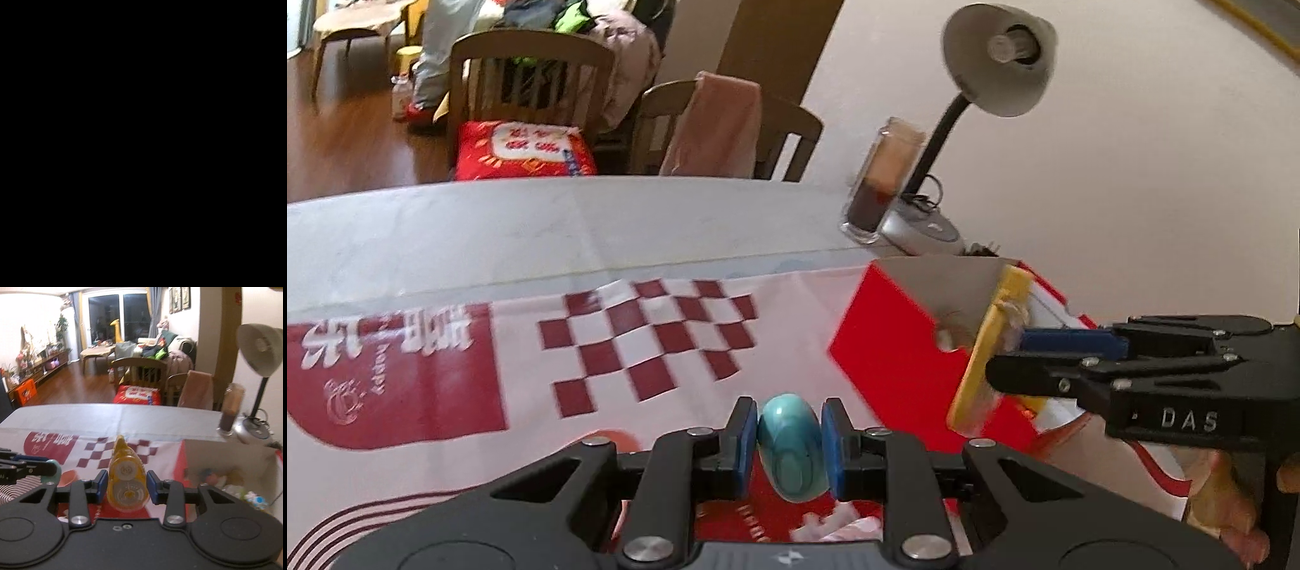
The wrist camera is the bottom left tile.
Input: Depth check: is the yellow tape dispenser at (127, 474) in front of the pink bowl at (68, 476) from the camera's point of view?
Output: Yes.
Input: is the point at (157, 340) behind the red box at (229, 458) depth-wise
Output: Yes.
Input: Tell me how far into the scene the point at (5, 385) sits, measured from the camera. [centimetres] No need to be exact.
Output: Around 186 cm.
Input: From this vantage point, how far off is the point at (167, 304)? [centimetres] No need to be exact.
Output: Around 329 cm.
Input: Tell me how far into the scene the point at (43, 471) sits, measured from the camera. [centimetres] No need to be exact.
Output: Around 17 cm.
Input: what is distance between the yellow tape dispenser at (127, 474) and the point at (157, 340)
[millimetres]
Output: Around 4012 mm.
